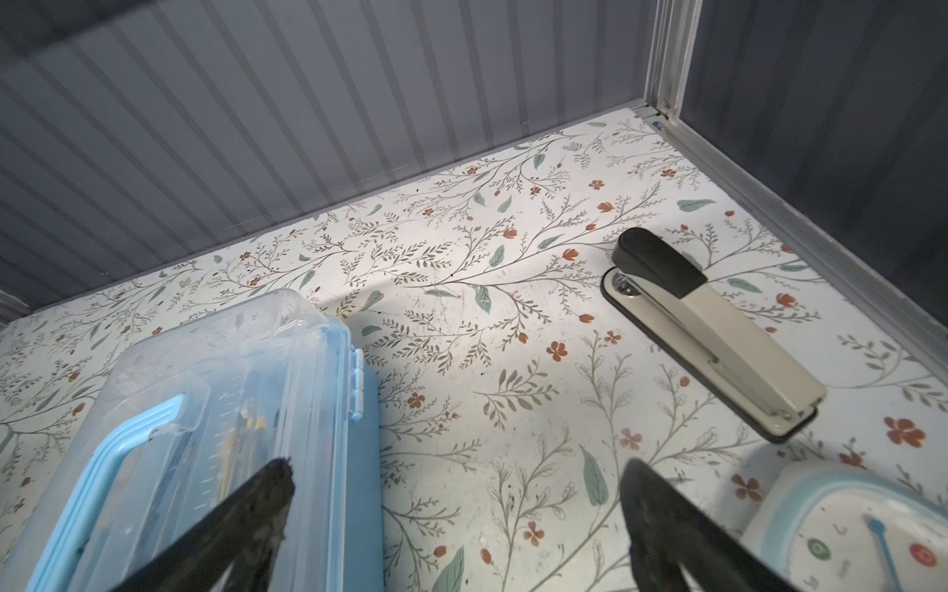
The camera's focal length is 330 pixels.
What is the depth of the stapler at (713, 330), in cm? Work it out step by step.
Real size: about 5.3 cm
Opposite edges: (681, 366), (734, 307)
Size in the image = sqrt((734 - 681)^2 + (366 - 307)^2) = 79 px
Depth = focal length * real size / size in the image = 330 * 5.3 / 79 = 22.1 cm
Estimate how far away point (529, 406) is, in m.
0.26
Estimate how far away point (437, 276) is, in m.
0.38
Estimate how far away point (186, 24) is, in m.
0.39
